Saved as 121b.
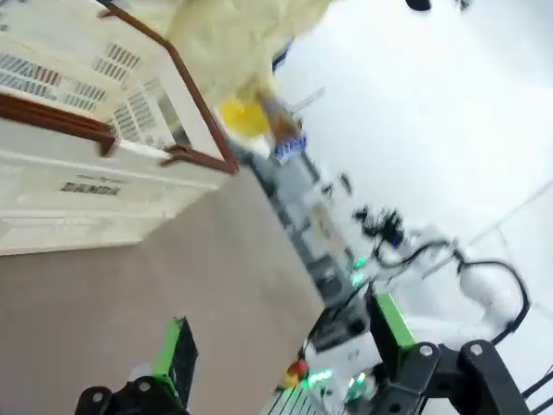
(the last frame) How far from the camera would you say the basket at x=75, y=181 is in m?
0.24 m
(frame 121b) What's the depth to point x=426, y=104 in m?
3.57 m
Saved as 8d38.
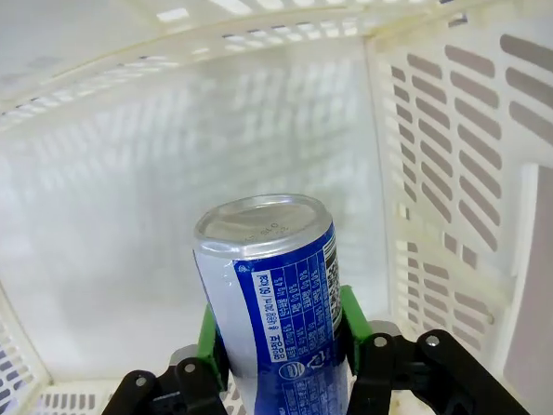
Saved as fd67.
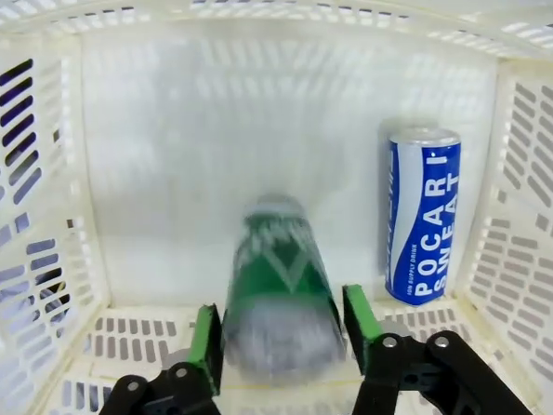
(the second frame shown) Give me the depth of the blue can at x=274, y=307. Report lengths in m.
0.10 m
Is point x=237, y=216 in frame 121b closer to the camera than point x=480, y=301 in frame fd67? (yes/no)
No
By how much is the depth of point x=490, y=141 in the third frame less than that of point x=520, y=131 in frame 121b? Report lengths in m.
2.96 m
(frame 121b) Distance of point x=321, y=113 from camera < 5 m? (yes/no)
Yes
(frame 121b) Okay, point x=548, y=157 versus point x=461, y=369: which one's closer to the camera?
Point x=461, y=369
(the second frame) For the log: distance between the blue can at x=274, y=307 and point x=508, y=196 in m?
0.10 m
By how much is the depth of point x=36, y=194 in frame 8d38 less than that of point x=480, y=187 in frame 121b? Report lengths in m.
3.22 m
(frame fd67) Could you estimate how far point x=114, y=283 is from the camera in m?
0.27 m
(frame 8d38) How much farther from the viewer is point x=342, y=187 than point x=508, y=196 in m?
0.11 m
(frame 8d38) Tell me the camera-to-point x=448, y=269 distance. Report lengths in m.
0.17 m
